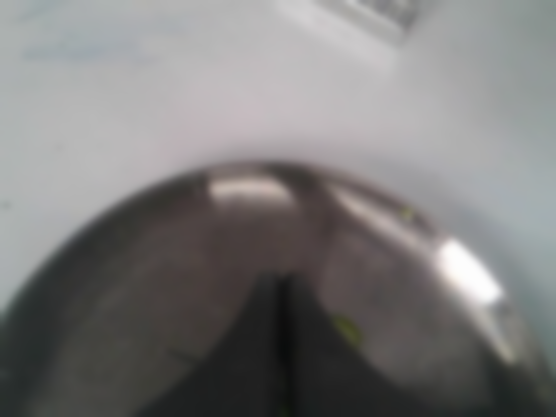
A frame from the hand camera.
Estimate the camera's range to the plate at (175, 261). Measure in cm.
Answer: 21.6 centimeters
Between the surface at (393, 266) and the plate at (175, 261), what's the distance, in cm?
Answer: 11.5 centimeters
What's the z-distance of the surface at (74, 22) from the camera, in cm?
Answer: 29.7 centimeters
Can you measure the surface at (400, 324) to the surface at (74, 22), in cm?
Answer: 28.4 centimeters
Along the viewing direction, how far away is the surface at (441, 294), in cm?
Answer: 22.6 centimeters
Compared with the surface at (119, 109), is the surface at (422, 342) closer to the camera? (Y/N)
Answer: Y
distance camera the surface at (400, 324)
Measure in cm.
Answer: 21.8 centimeters
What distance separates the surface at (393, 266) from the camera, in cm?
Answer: 23.1 centimeters
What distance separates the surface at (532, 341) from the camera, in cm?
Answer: 21.7 centimeters
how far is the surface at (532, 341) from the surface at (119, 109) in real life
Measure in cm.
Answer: 26.3 centimeters
